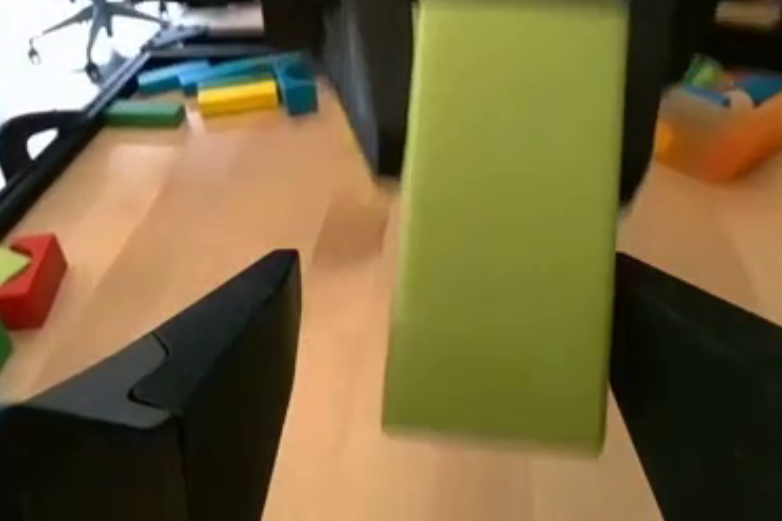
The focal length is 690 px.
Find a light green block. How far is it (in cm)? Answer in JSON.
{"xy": [511, 193], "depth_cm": 9.2}
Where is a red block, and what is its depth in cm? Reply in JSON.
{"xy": [17, 300], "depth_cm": 42.0}
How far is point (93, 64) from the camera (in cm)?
300.1
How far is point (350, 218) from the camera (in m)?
0.505
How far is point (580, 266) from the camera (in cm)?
9.0
